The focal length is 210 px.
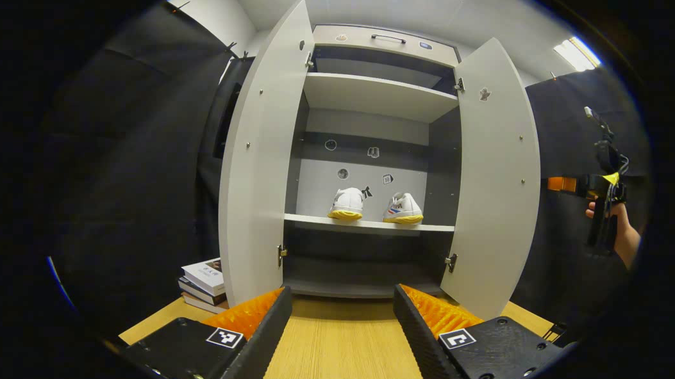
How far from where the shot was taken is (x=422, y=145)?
0.75 m

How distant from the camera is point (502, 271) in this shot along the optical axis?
276 millimetres

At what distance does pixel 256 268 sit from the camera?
33.6cm

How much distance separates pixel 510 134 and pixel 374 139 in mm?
507

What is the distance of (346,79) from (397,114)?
284mm

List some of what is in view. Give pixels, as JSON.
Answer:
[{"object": "light wooden tabletop", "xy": [338, 358]}]

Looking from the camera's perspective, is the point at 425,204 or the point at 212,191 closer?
the point at 425,204

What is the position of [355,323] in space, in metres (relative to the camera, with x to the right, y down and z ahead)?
(0.043, 0.415, 0.445)

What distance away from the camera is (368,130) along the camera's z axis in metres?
0.74

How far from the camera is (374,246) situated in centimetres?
73.3

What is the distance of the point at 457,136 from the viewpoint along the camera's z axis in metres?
0.52

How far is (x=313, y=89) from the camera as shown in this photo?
0.59 meters

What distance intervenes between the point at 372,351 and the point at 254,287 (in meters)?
0.32

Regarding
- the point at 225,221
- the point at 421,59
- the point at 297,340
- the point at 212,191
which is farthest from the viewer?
the point at 212,191

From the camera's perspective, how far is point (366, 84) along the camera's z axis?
20.56 inches

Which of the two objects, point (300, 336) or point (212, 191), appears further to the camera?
point (212, 191)

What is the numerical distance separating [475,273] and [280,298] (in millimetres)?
439

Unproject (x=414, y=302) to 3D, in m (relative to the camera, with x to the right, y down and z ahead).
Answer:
(0.051, 0.087, 0.112)
